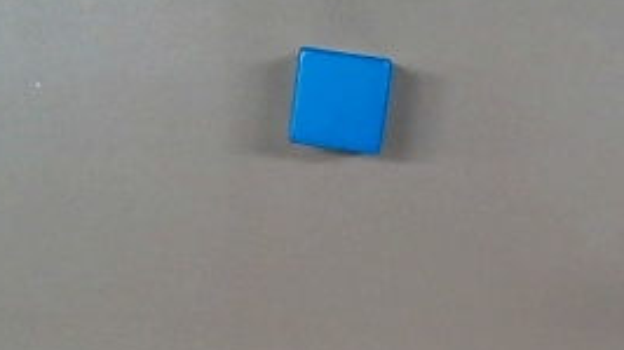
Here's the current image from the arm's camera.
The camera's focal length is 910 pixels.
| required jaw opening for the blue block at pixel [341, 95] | 2 in. |
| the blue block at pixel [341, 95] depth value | 19 in. |
